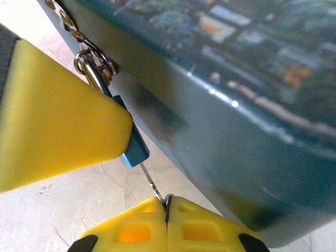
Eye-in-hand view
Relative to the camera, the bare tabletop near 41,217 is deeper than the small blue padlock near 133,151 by 2.9 in.
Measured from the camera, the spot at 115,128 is 2.8 in away.
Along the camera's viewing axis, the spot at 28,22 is 11.6 in out.
